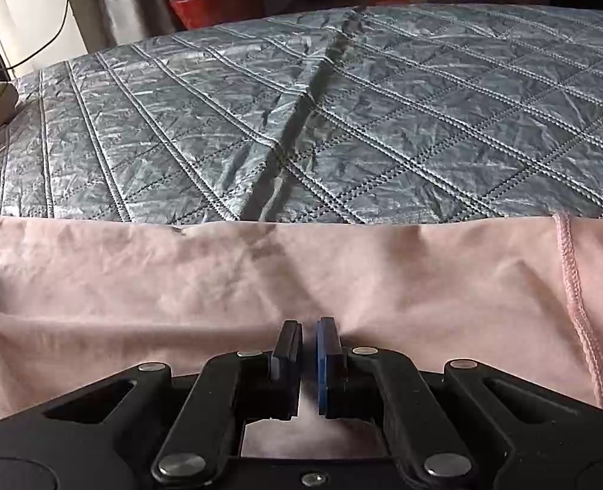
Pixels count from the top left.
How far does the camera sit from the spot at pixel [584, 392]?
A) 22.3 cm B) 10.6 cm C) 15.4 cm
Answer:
B
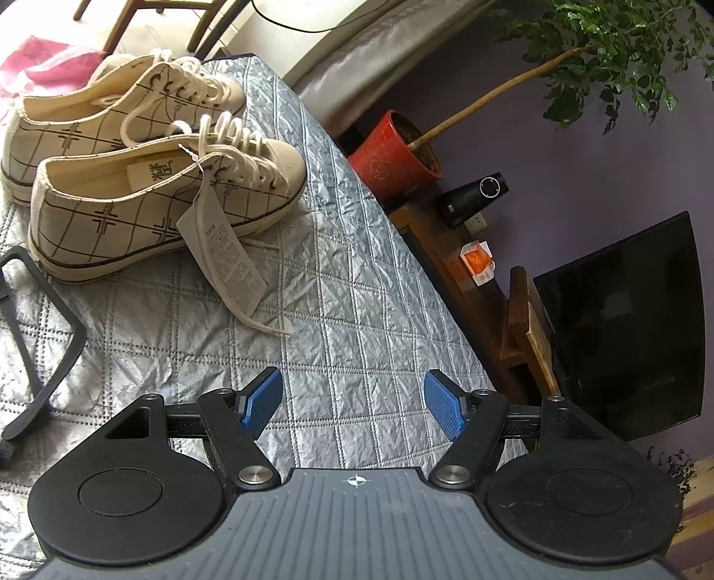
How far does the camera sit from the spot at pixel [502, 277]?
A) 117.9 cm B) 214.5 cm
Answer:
A
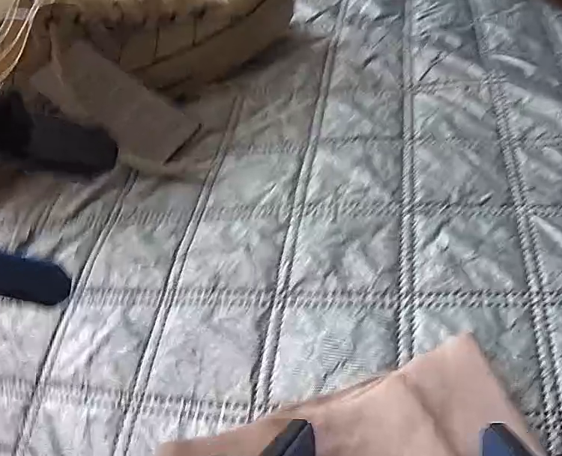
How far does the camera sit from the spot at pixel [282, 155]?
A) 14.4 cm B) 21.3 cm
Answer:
B
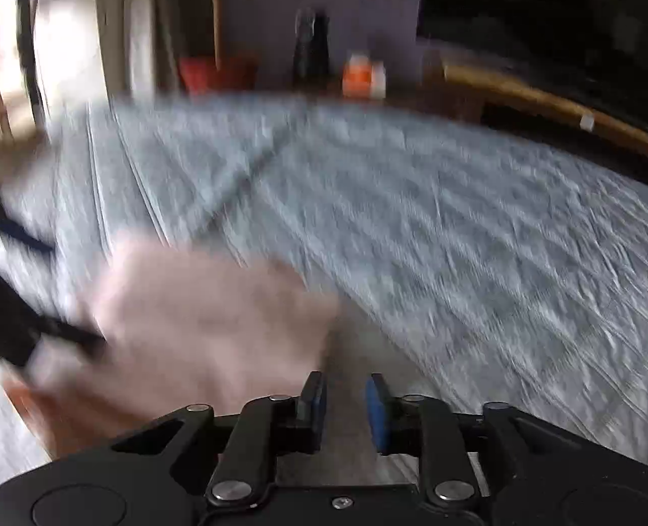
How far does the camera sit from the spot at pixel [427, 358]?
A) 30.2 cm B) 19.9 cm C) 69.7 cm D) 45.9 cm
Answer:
B
